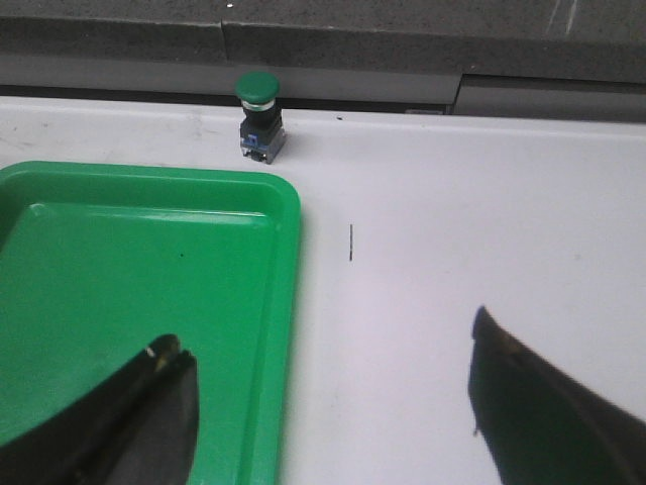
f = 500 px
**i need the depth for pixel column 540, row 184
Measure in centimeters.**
45.8 centimeters

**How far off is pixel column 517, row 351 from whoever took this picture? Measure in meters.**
0.097 meters

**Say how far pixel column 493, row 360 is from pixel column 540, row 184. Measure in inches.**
15.8 inches

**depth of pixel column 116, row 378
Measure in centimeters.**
9.1 centimeters

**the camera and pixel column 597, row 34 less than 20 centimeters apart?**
no

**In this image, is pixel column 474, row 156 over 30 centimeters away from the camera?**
yes

